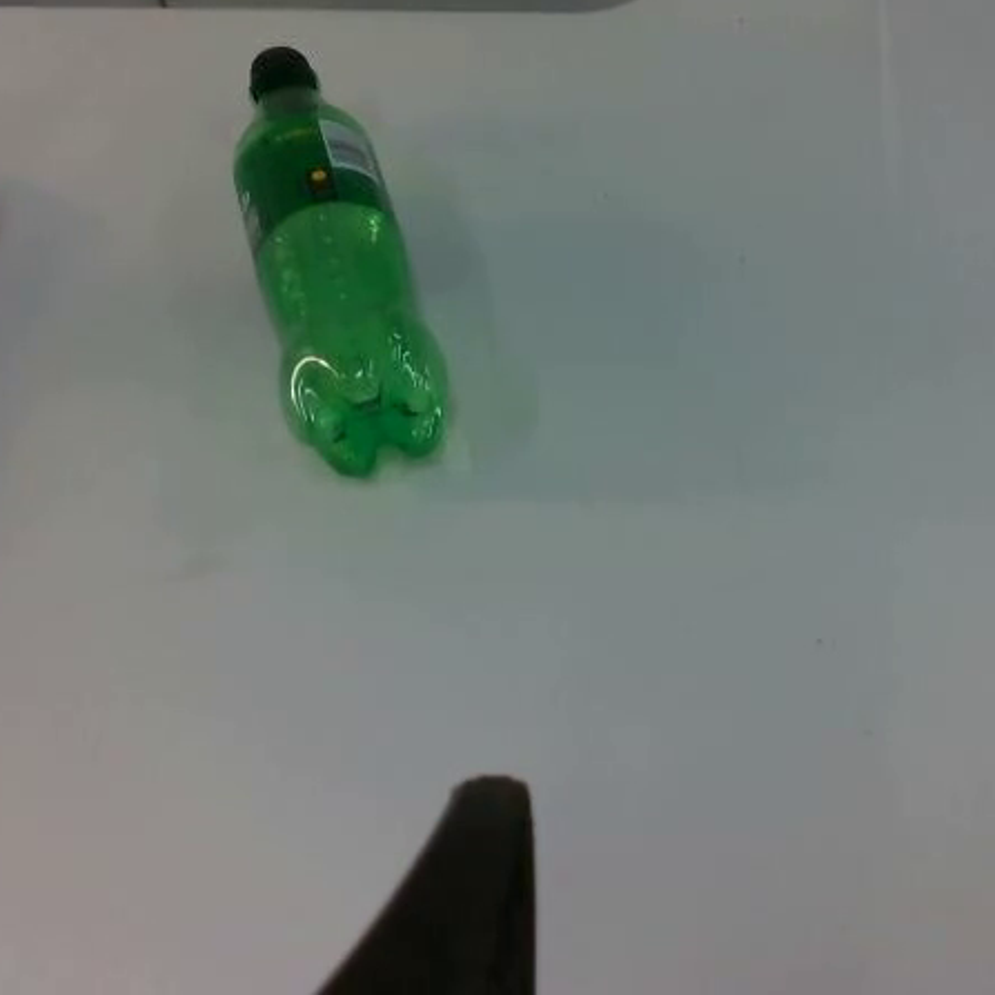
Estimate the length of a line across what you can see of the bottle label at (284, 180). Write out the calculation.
Actual size ≈ 5.6 cm
Edges: (238, 195), (372, 154)
Size in the image = √((372 - 238)² + (195 - 154)²) = 140 px
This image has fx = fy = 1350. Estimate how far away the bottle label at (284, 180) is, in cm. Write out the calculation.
Depth = focal length · actual size / size in the image = 1350 · 5.6 / 140 = 54.0 cm
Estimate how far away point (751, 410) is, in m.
0.532
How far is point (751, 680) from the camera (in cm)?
45.4
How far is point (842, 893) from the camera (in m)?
0.405
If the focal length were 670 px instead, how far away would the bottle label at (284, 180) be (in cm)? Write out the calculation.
Depth = focal length · actual size / size in the image = 670 · 5.6 / 140 = 26.8 cm
